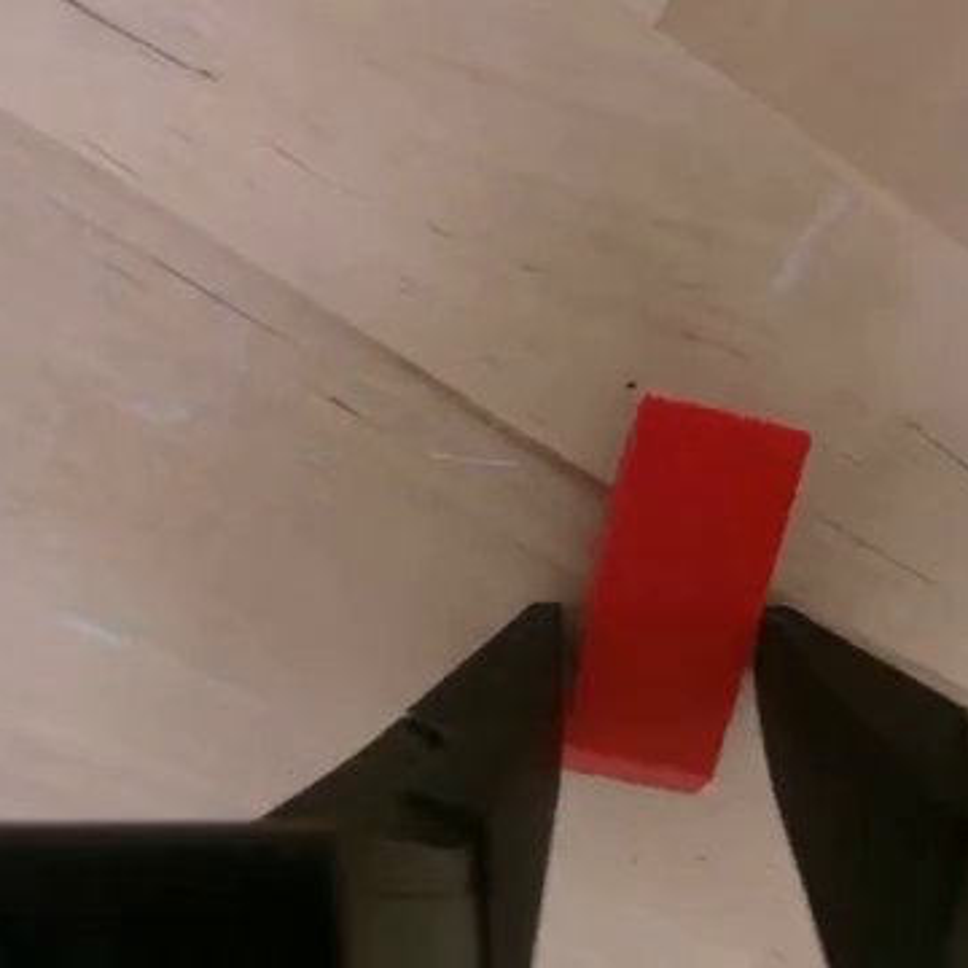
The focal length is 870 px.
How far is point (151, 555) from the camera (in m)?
0.11
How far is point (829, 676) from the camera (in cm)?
8.4
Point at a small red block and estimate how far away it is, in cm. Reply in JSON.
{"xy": [711, 471], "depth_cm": 10.0}
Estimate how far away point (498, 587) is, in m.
0.11
